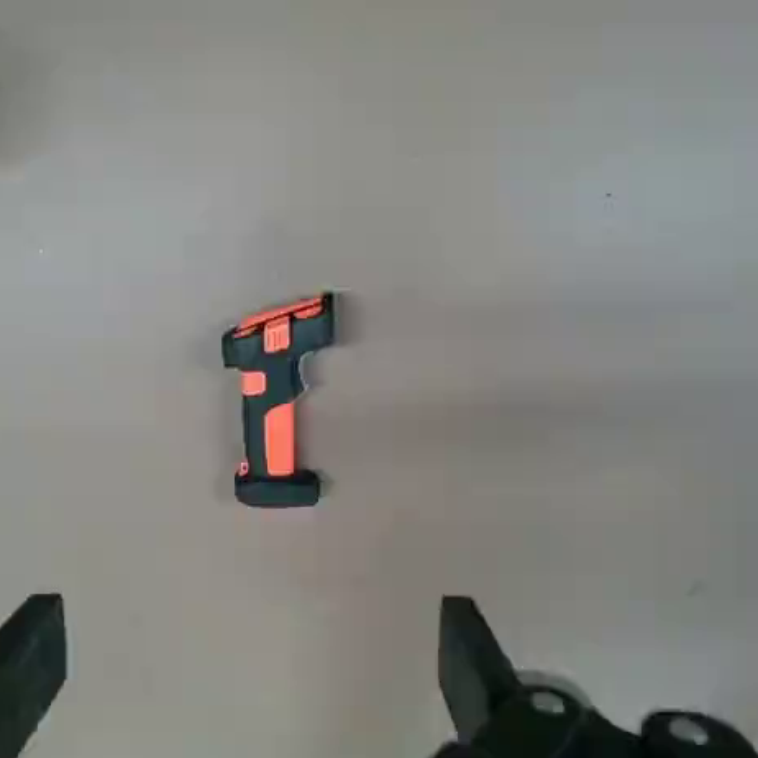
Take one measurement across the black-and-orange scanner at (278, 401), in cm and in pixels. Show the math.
Actual size: about 18.1 cm
Edges: (278, 305), (278, 507)
Size in the image = 507 - 305 = 202 px
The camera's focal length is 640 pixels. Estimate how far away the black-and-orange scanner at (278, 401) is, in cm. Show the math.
Depth = focal length * actual size / size in the image = 640 * 18.1 / 202 = 57.3 cm
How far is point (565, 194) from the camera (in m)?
0.557
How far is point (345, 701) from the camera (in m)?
0.655
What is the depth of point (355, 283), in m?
0.575
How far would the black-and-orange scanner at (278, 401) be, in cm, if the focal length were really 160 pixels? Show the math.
Depth = focal length * actual size / size in the image = 160 * 18.1 / 202 = 14.3 cm
